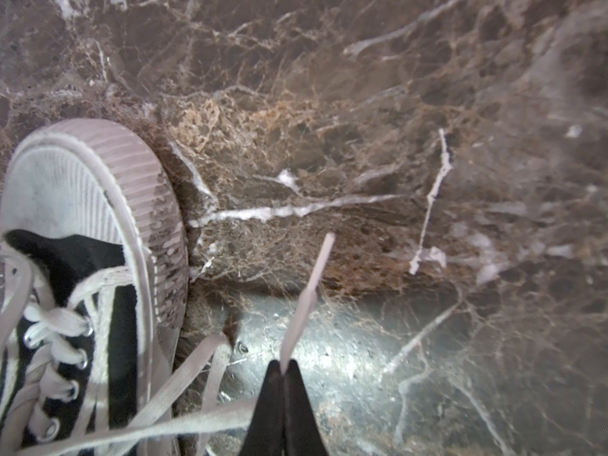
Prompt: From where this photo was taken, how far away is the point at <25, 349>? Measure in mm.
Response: 111 mm

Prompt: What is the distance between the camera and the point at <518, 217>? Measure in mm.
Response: 104 mm

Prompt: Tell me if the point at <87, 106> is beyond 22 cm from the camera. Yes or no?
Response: no

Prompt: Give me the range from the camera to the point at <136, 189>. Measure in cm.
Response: 10.3 cm

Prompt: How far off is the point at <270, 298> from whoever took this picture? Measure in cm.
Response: 12.9 cm

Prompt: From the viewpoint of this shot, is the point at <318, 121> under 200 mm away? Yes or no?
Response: yes

